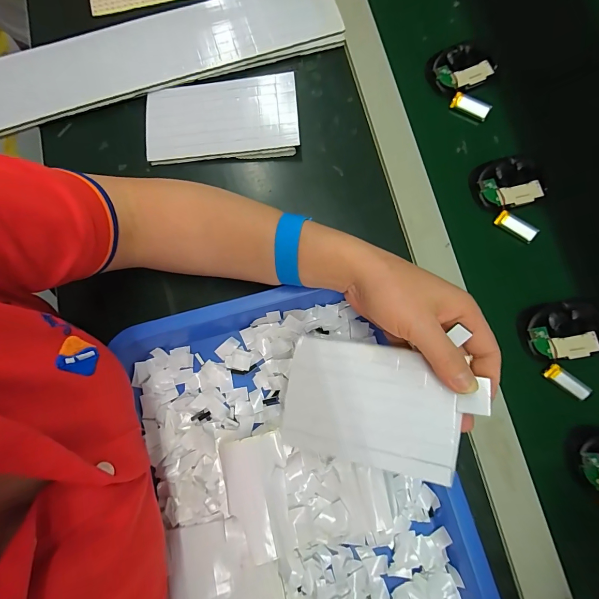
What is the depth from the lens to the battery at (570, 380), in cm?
31.5
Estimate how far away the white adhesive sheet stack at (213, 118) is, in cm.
35.9
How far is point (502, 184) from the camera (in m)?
0.35
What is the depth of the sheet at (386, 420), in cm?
25.1
